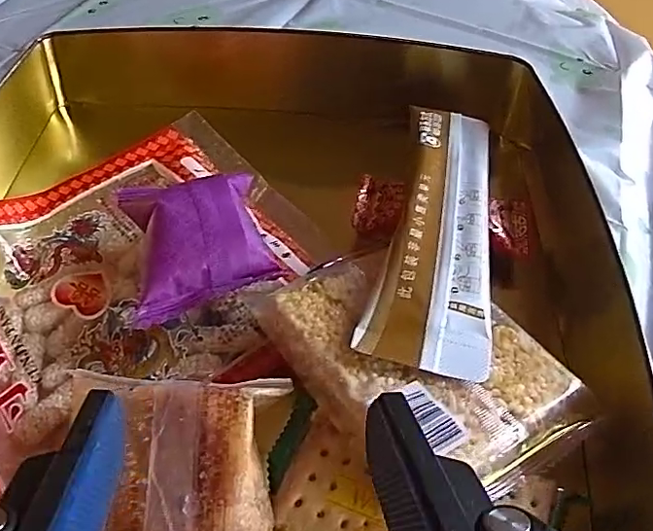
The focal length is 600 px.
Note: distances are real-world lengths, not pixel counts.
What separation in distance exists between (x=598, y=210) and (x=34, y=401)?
233 mm

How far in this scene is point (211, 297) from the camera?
0.209 m

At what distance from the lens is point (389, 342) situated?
7.46 inches

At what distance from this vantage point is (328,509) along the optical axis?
17.5 centimetres

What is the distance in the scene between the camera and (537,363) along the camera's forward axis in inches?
7.64

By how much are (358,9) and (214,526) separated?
1.260 ft

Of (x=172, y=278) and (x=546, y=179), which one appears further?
(x=546, y=179)

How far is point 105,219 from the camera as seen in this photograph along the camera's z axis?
0.843 ft

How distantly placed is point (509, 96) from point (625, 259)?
109 mm

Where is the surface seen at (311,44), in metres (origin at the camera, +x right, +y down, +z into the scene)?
(-0.006, -0.118, 0.305)

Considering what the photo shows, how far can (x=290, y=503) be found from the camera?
17.7 cm

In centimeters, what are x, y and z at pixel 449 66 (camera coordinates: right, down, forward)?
(6.9, -10.7, 31.0)

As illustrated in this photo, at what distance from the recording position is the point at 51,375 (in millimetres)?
205

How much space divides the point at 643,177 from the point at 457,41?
0.541 feet

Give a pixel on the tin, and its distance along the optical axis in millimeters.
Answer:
[616,267], 208 millimeters

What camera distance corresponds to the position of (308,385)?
195 millimetres

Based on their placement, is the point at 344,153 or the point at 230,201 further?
the point at 344,153

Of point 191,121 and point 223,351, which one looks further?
point 191,121
